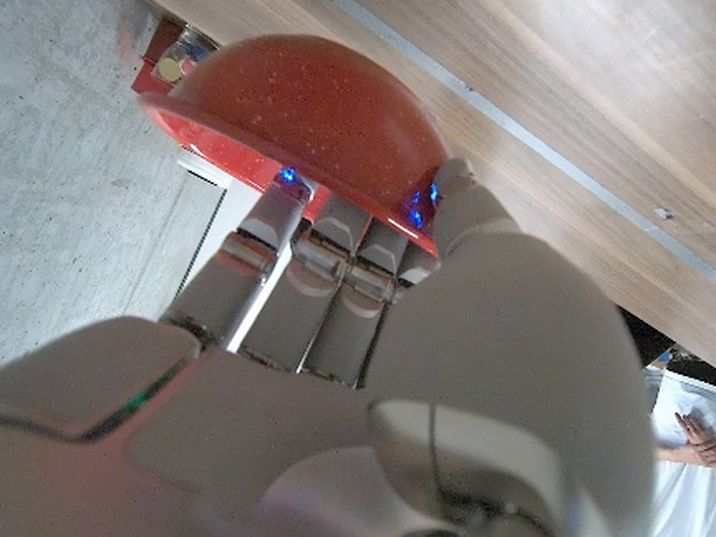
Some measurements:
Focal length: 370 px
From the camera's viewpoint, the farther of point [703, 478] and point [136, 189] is point [703, 478].
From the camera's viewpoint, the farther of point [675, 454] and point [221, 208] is point [221, 208].
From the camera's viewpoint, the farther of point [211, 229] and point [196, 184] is point [211, 229].
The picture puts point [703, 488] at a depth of 1.40 m.
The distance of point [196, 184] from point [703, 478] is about 2.43 m.
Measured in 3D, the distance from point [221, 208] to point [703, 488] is 2.71 m.
